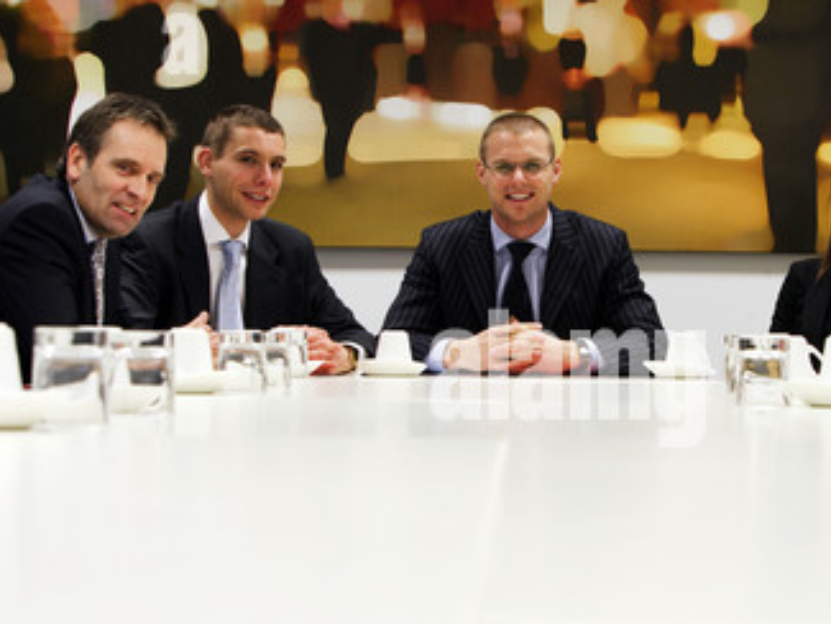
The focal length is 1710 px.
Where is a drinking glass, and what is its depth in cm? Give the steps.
Pixel: (144, 374)
Endpoints: (139, 331), (147, 413)
Size in the image = √((147 − 139)² + (413 − 331)²) = 82 px
Physical size ≈ 8.4 cm
Distance = focal length × physical size ÷ size in the image = 1710 × 8.4 ÷ 82 = 175.2 cm
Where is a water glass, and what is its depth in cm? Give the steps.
Pixel: (72, 374)
Endpoints: (72, 328), (75, 423)
Size in the image = √((75 − 72)² + (423 − 328)²) = 95 px
Physical size ≈ 8.9 cm
Distance = focal length × physical size ÷ size in the image = 1710 × 8.9 ÷ 95 = 160.2 cm
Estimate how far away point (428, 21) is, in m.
4.15
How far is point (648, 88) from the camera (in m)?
4.19
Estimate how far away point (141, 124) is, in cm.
319.2
